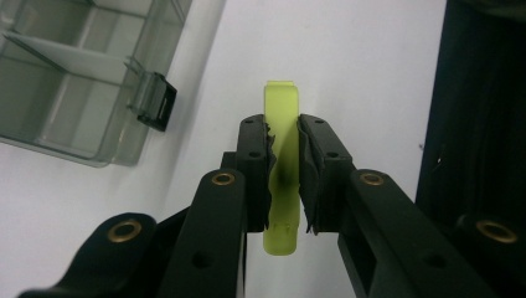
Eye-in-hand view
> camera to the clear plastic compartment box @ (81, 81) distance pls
167 millimeters
